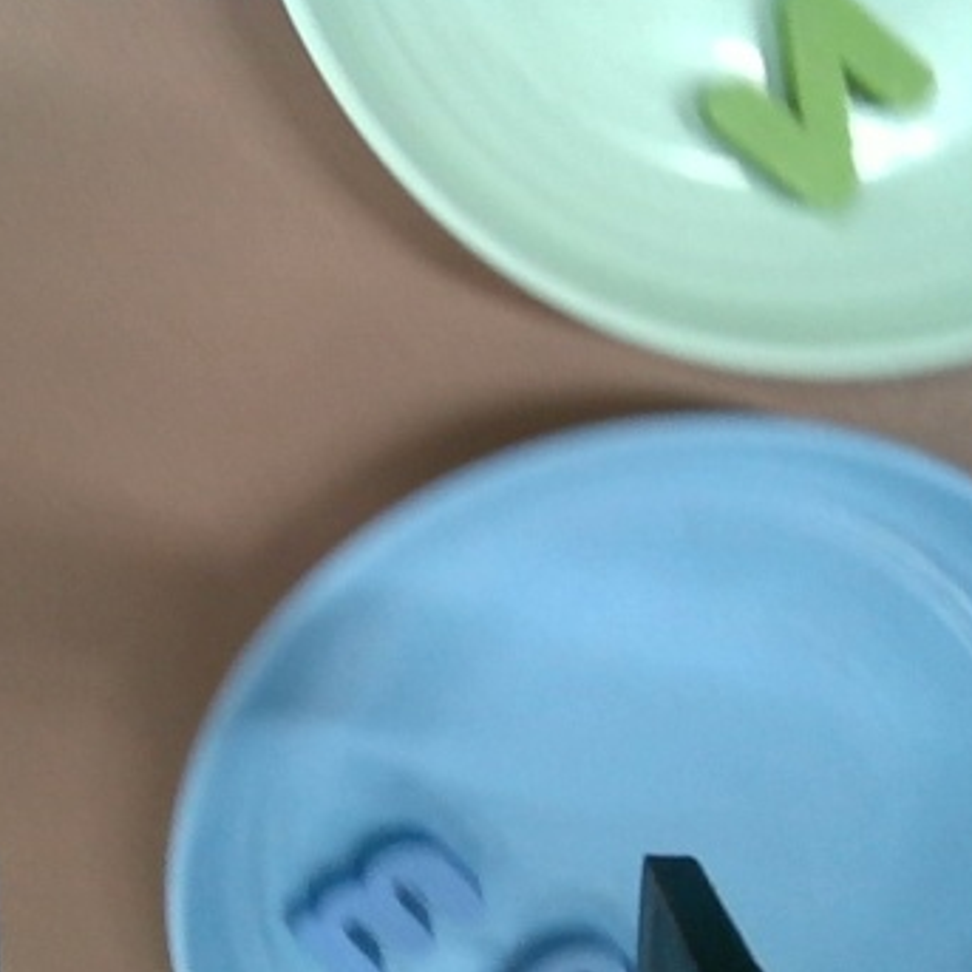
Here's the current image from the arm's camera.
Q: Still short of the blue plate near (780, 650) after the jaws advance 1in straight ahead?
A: Yes
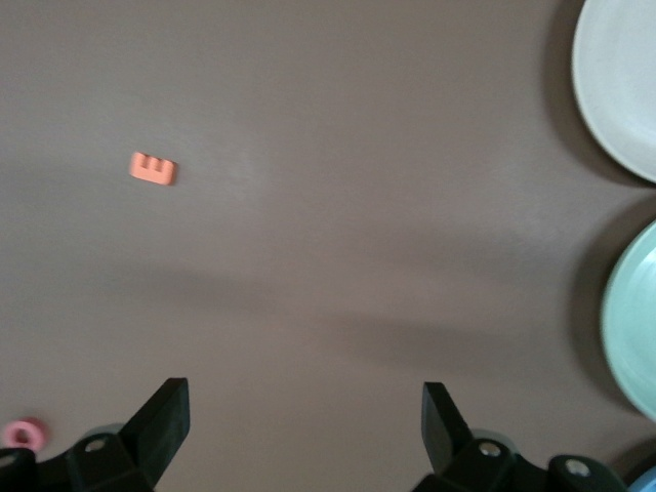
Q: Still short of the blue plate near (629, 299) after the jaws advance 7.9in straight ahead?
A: No
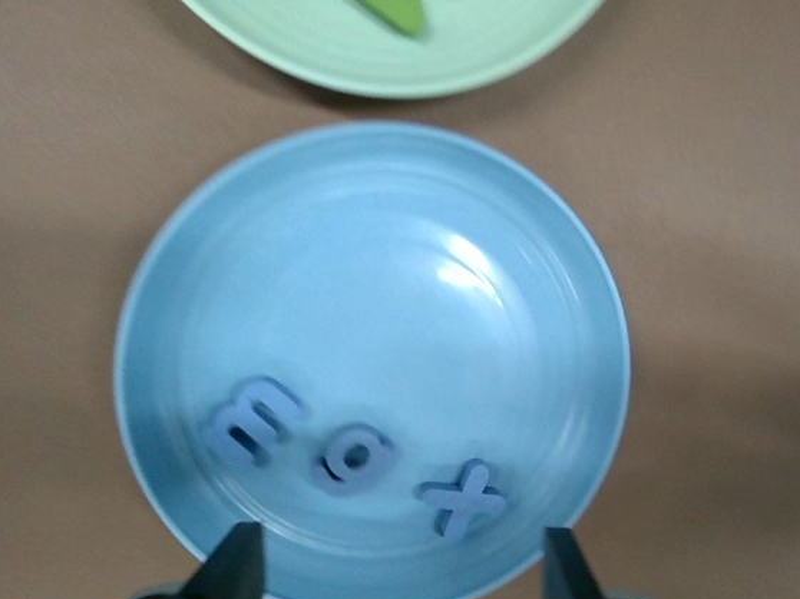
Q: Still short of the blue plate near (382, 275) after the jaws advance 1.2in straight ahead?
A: Yes
